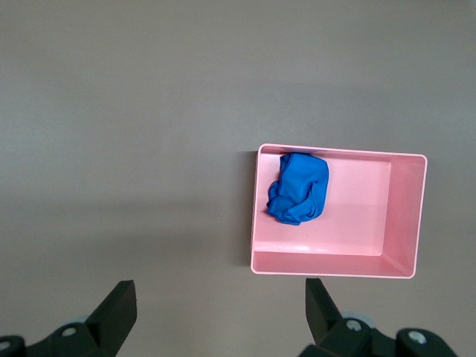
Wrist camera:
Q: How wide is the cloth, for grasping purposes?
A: about 117 millimeters
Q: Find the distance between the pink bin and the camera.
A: about 649 millimeters
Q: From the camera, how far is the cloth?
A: about 587 millimeters
